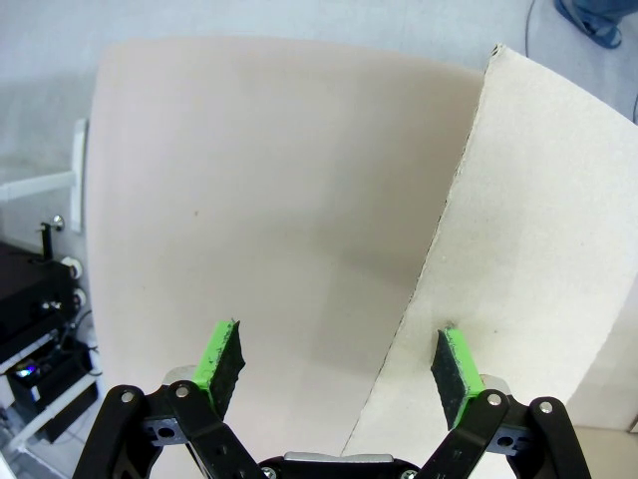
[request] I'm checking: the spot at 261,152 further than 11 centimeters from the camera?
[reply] yes
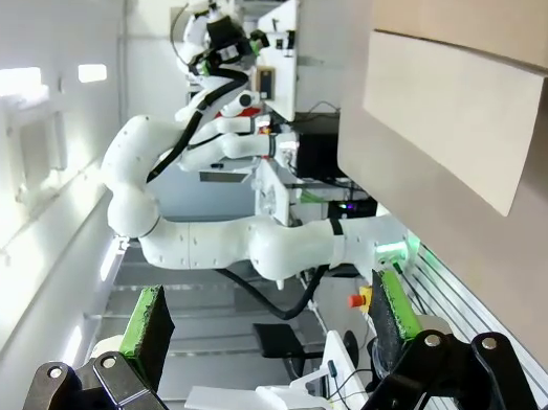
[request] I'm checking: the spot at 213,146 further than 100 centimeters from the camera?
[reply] yes
